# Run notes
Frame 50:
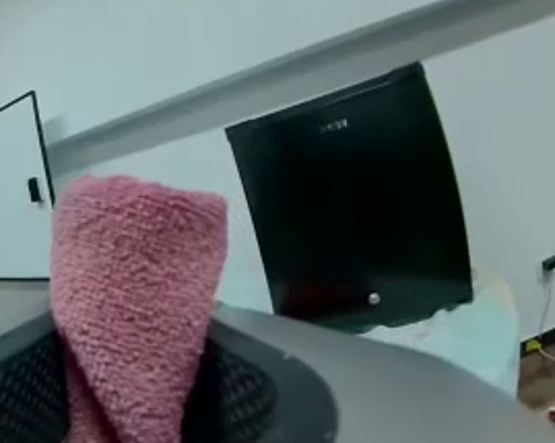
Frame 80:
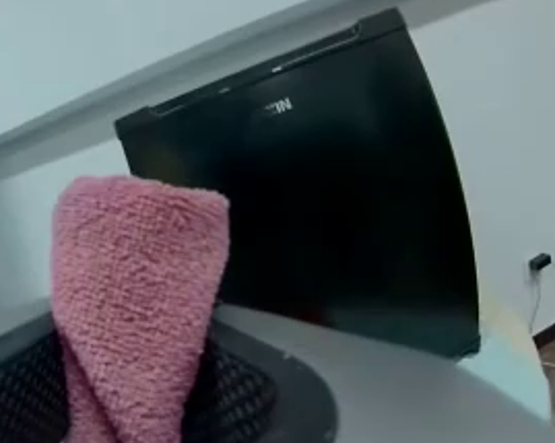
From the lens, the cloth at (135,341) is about 0.07 metres away.
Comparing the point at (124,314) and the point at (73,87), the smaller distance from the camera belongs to the point at (124,314).
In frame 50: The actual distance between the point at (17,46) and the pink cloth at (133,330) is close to 1.81 metres.
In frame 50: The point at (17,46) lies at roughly 1.02 metres from the camera.
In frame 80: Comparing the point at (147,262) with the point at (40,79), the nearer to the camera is the point at (147,262).
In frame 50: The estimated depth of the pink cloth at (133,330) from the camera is 0.07 metres.
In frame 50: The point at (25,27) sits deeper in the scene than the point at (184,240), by 0.92 metres.
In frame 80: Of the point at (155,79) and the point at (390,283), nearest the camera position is the point at (390,283).
